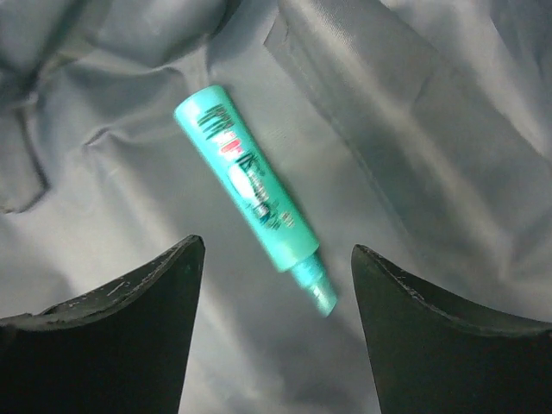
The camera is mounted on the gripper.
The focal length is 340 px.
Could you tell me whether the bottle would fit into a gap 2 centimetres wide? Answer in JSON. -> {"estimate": false}
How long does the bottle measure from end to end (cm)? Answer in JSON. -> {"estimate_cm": 17.1}
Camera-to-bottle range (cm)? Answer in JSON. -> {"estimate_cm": 21.7}
